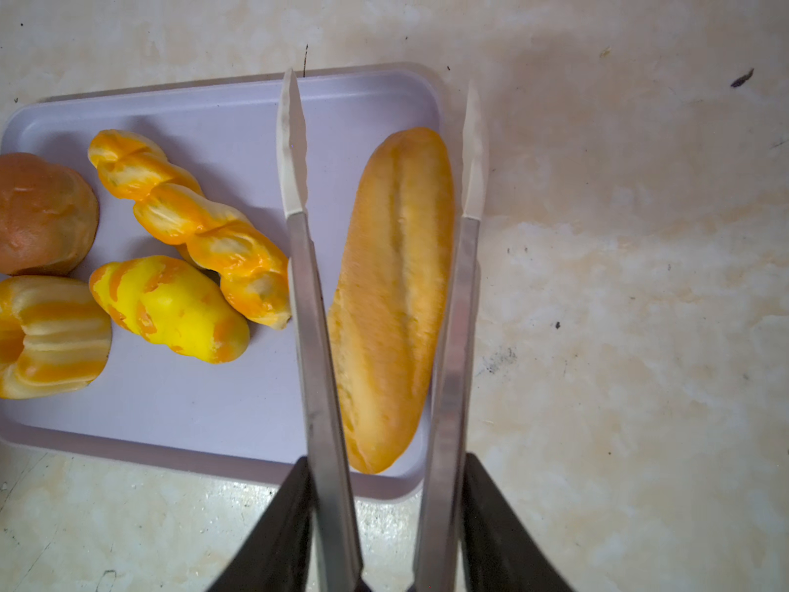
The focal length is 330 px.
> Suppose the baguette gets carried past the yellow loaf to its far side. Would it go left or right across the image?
left
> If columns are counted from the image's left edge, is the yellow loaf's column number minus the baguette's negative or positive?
negative
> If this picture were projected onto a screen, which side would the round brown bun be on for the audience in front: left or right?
left
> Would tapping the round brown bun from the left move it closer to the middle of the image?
yes
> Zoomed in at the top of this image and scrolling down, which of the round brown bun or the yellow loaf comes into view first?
the round brown bun
